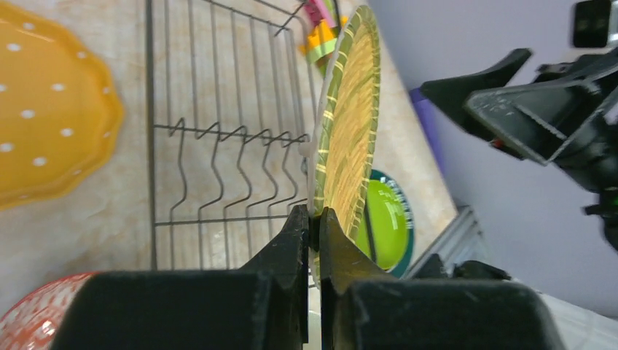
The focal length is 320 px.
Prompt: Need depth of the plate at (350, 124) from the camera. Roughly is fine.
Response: ~20 centimeters

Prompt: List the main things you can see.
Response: Wire rack, several plates, black gripper, dark mechanical parts

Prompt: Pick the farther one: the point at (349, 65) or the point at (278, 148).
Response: the point at (278, 148)

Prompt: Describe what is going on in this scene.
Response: A black gripper is holding a yellowish plate on edge above a dark wire rack on a pale surface. Other colourful plates lie around the rack, and dark mechanical parts reach in from the right.

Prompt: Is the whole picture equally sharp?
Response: No, parts of it are blurry, such as the dark mechanical parts on the right.

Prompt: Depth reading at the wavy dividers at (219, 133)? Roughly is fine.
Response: ~42 centimeters

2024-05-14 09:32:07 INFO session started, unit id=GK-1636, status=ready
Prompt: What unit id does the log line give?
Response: The unit id in the log line is GK-1636.

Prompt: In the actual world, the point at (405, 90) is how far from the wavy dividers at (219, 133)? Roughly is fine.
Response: ~49 centimeters

